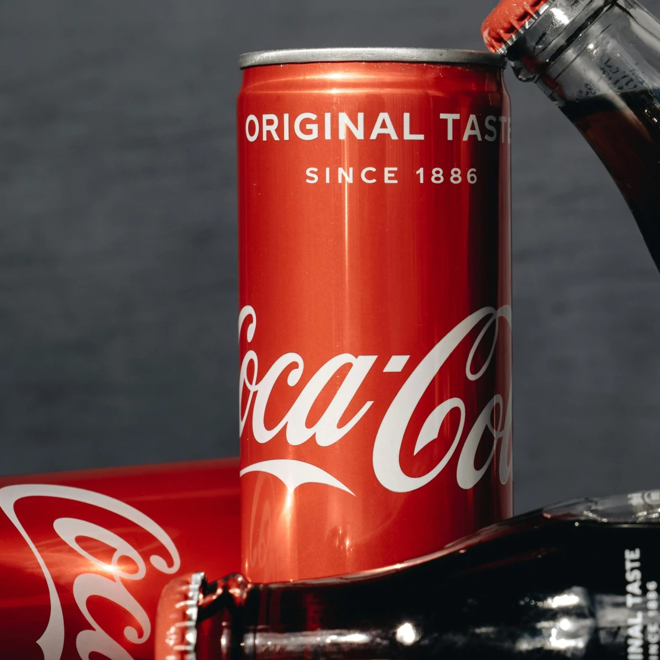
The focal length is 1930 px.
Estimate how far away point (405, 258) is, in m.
0.38
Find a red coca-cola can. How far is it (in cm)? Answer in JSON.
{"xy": [371, 315], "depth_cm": 37.6}
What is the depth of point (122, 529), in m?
0.40
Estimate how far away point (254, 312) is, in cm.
38.4
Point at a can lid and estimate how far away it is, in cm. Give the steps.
Location: (372, 55)
Endpoints: (241, 55), (503, 61)
Apparent size = √((503 - 241)² + (61 - 55)²) = 262 px
Real size ≈ 5.1 cm
Distance = focal length · real size / apparent size = 1930 · 5.1 / 262 = 37.6 cm
